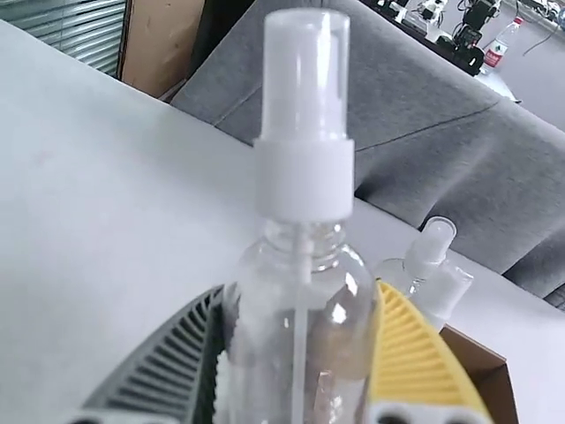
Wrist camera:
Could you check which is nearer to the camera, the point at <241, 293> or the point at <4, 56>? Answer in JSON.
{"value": "point at <241, 293>"}

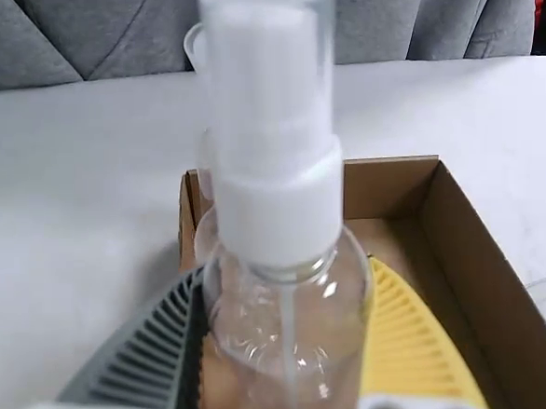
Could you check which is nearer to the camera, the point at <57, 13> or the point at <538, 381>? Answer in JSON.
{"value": "point at <538, 381>"}

